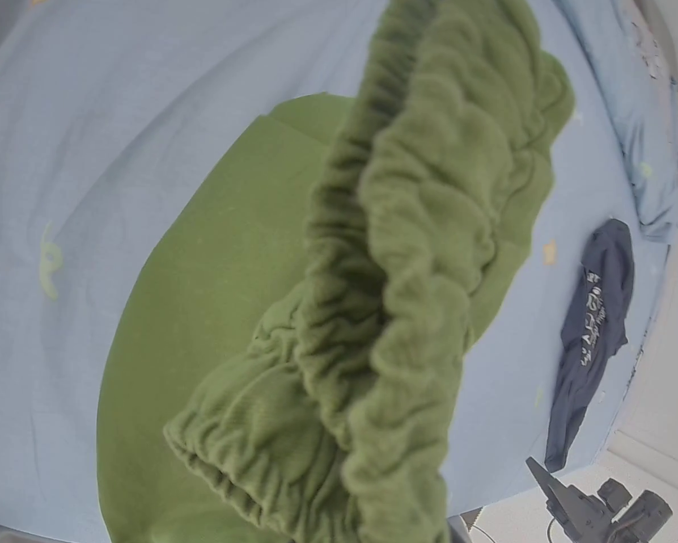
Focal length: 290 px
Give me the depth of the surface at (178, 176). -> It's 7.8 in away.
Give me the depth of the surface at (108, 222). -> It's 7.2 in away.
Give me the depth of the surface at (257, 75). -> It's 8.3 in away.
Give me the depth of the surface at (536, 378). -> It's 14.9 in away.
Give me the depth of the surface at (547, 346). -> It's 15.0 in away.
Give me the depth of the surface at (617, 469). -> It's 21.7 in away.
